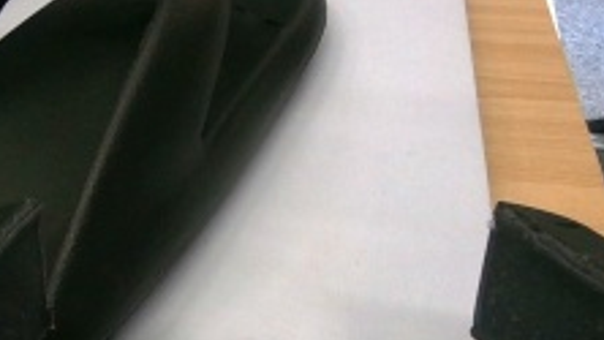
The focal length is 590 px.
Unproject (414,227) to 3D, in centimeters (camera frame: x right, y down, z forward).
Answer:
(3.2, 1.7, 18.2)

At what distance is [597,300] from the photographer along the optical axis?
79mm

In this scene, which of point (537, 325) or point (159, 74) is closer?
point (537, 325)

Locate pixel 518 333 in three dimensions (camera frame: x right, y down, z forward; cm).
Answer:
(3.2, 2.5, 9.4)

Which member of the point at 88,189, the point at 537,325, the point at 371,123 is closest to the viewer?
the point at 537,325

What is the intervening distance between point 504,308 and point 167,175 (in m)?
0.085

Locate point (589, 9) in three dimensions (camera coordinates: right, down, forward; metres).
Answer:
(0.715, -0.404, 1.668)

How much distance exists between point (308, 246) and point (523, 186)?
9.0 centimetres

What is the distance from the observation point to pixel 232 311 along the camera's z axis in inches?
6.02

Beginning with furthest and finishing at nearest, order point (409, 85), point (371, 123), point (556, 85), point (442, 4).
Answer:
1. point (442, 4)
2. point (556, 85)
3. point (409, 85)
4. point (371, 123)

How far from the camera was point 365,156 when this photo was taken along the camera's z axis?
20.6 centimetres

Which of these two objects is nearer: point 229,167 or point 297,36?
point 229,167

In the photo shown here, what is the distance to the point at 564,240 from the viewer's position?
8.9 centimetres

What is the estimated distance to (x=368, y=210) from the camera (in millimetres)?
186

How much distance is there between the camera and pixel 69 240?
12.6cm

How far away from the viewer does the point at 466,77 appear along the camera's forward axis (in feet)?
0.811

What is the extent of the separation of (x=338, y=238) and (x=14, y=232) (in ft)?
0.361

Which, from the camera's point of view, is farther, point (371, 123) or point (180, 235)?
point (371, 123)

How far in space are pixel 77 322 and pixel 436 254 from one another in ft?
0.329

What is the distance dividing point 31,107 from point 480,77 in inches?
7.42

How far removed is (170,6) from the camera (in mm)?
162

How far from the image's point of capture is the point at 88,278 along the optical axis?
127 mm

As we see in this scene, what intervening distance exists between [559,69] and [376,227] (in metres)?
0.148
